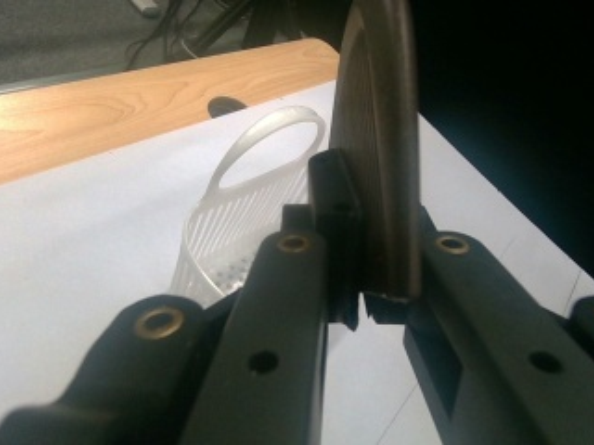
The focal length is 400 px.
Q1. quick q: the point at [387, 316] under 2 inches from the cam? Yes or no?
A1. No.

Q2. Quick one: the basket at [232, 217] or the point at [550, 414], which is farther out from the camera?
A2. The basket at [232, 217].

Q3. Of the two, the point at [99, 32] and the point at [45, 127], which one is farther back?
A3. The point at [99, 32].

